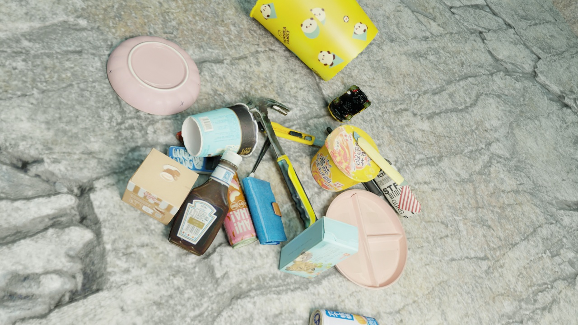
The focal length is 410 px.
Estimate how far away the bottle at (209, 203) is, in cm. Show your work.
Opposite edges: (235, 153), (183, 249)
Real size: about 20.0 cm
Size in the image = sqrt((235 - 183)^2 + (249 - 153)^2) = 109 px
Depth = focal length * real size / size in the image = 410 * 20.0 / 109 = 75.2 cm
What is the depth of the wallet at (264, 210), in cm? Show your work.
Opposite edges: (254, 177), (274, 244)
Real size: about 13.9 cm
Size in the image = sqrt((274 - 254)^2 + (244 - 177)^2) = 70 px
Depth = focal length * real size / size in the image = 410 * 13.9 / 70 = 81.4 cm
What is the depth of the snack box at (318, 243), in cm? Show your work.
Opposite edges: (281, 271), (355, 226)
Real size: about 16.5 cm
Size in the image = sqrt((355 - 281)^2 + (271 - 226)^2) = 87 px
Depth = focal length * real size / size in the image = 410 * 16.5 / 87 = 77.8 cm
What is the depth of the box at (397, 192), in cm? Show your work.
Opposite edges: (380, 171), (415, 214)
Real size: about 14.1 cm
Size in the image = sqrt((415 - 380)^2 + (214 - 171)^2) = 55 px
Depth = focal length * real size / size in the image = 410 * 14.1 / 55 = 105.1 cm
